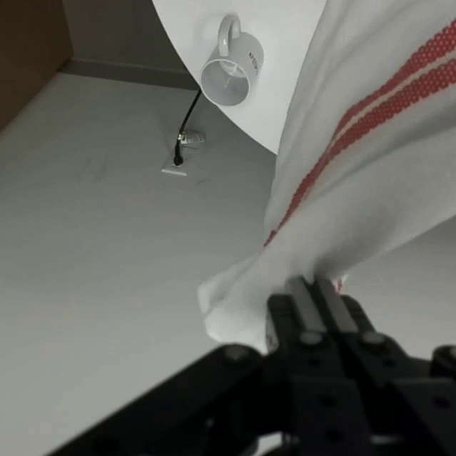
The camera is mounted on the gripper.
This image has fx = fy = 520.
**I'm about to grab the mug at column 243, row 60. How wide is it? (Unit: millimetres) Leave out the unit.**
79

**Could you estimate how far the mug at column 243, row 60 is from the camera? (Unit: millimetres) Leave out the unit.**
797

**real length of the mug at column 243, row 60? (Unit: millimetres) Leave out the unit.**
120

